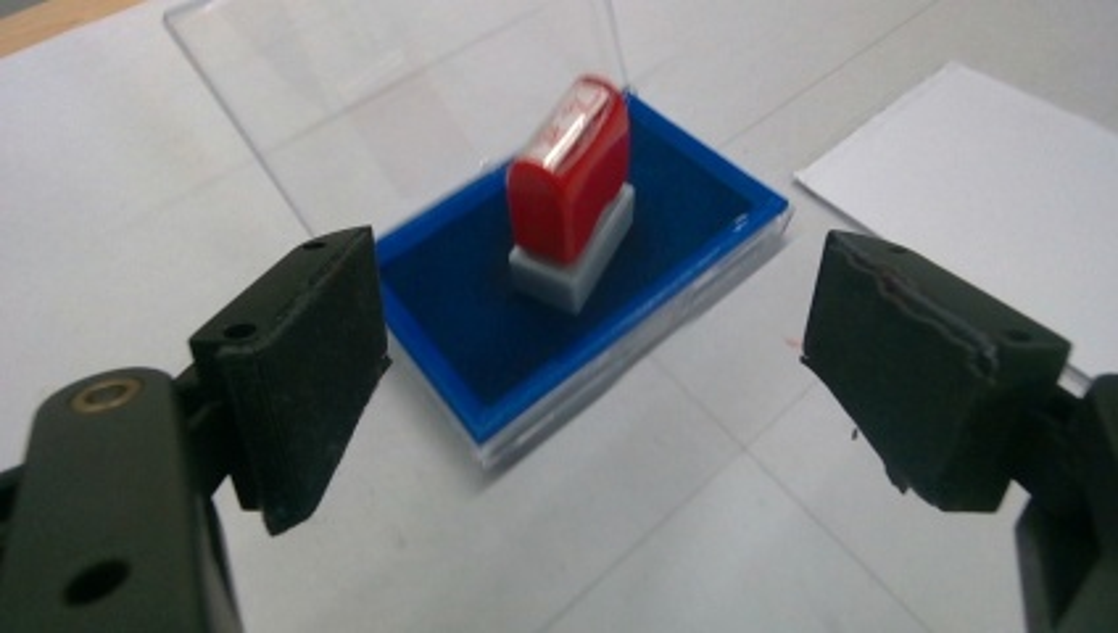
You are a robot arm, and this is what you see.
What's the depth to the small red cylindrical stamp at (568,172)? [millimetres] 155 millimetres.
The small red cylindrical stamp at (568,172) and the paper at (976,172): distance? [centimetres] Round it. 17 centimetres.
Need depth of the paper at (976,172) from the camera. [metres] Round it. 0.22 metres.
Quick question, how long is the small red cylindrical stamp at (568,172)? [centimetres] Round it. 5 centimetres.
